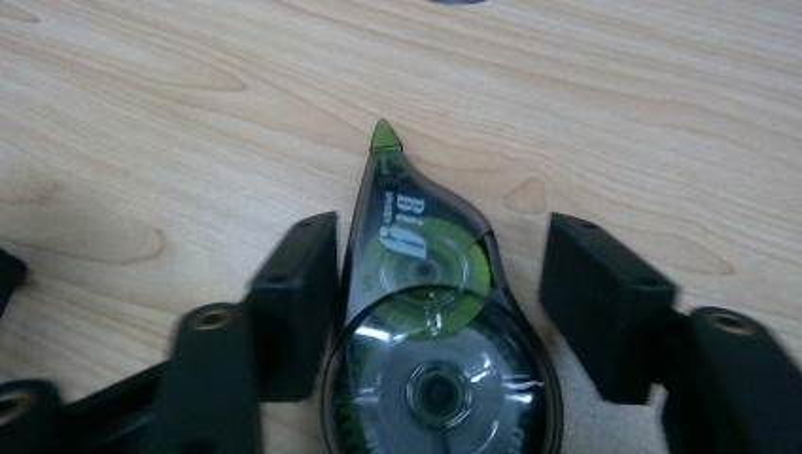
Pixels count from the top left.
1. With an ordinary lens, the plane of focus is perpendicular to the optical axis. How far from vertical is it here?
Roughly 60 deg
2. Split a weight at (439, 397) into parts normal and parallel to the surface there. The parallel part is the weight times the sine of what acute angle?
Roughly 3 deg
